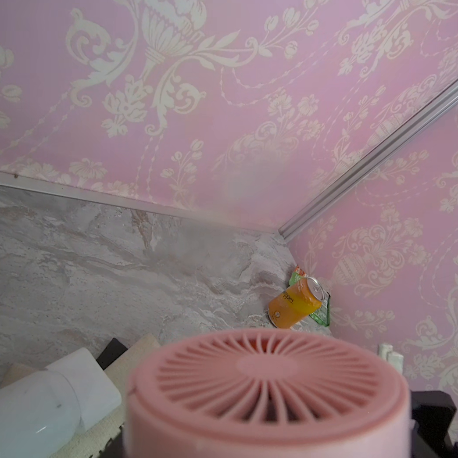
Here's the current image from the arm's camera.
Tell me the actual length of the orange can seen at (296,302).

12.2 centimetres

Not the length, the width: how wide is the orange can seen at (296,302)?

6.3 centimetres

